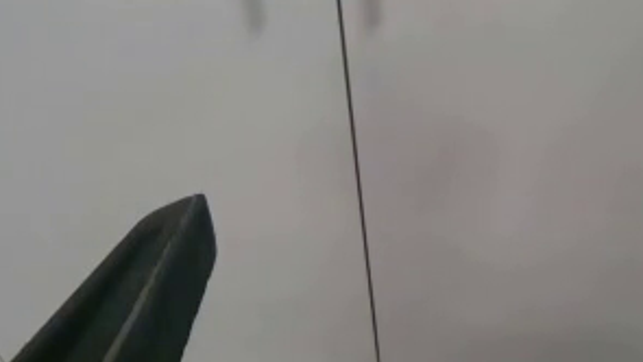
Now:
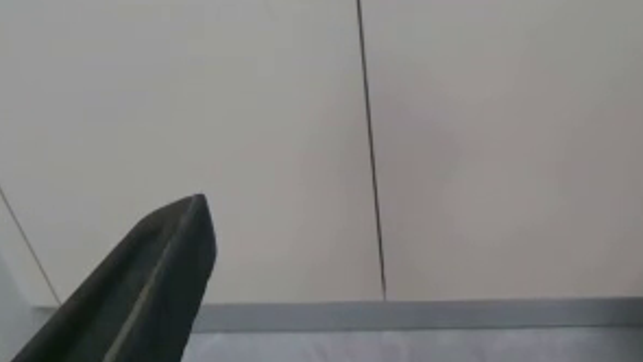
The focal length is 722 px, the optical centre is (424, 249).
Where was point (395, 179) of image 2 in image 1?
[391, 255]
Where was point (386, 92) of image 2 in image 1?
[380, 163]
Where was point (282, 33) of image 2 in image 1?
[257, 100]
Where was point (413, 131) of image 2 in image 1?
[411, 205]
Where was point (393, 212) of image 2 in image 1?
[389, 289]
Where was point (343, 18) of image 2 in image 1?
[328, 83]
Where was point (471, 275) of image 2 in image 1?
[478, 352]
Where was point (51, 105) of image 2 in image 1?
out of view
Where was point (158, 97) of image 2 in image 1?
[115, 169]
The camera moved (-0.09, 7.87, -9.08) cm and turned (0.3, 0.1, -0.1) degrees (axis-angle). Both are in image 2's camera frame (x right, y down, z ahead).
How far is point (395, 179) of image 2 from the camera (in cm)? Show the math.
In image 1: (391, 255)
Lens distortion: small
With the camera's turn undone = (391, 255) rotated by (-0.3, -0.1, 0.1) degrees = (390, 259)
Shift in y = 259 - 179 = 80 px
Pixels from centre = 259 - 249 = 10 px
Depth = (focal length * move down - pixels from centre * move ahead) / shift = (722 * 7.87 - 10 * (-9.08)) / 80 = (5682.14 - (-90.8)) / 80 = 5772.94 / 80 = 72.2 cm
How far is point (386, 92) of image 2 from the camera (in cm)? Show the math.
In image 1: (380, 163)
Lens distortion: small
With the camera's turn undone = (380, 163) rotated by (-0.3, -0.1, 0.1) degrees = (379, 167)
Shift in y = 167 - 92 = 75 px
Pixels from centre = 167 - 249 = -82 px
Depth = (focal length * move down - pixels from centre * move ahead) / shift = (722 * 7.87 - (-82) * (-9.08)) / 75 = (5682.14 - 744.56) / 75 = 4937.58 / 75 = 65.8 cm
